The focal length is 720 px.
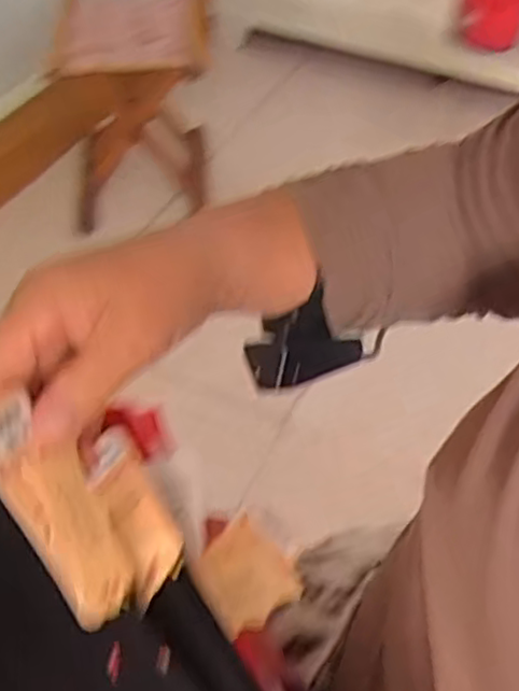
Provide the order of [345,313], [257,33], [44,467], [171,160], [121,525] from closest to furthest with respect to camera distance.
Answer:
1. [44,467]
2. [121,525]
3. [345,313]
4. [171,160]
5. [257,33]

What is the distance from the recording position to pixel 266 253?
347 millimetres

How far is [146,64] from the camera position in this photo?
1133 millimetres

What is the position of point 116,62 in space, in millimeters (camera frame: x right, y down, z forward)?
(-224, -444, 1108)

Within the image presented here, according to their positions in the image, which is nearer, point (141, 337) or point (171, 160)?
point (141, 337)

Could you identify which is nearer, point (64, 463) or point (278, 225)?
point (64, 463)

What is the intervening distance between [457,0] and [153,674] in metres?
1.58

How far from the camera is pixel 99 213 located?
133.0 cm

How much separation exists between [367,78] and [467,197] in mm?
1410

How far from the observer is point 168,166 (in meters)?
1.37

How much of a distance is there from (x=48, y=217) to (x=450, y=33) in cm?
95.7

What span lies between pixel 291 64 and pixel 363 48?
0.593 ft

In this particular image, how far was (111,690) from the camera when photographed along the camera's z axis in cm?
28.7

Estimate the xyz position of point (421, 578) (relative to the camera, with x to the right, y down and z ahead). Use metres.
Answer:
(0.072, 0.104, 0.330)

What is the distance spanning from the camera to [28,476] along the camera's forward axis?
0.28 metres

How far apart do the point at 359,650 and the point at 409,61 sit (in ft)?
4.95

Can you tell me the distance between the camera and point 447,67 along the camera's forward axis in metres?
1.63

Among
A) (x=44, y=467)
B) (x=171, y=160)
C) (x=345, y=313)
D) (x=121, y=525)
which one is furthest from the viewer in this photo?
(x=171, y=160)

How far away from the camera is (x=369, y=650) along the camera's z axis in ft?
1.27

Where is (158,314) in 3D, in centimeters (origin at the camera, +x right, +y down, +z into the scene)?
(-4.3, -1.3, 30.9)

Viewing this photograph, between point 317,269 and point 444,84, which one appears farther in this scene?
point 444,84

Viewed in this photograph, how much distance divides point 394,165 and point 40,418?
0.24m

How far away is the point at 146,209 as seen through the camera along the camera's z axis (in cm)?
141.0
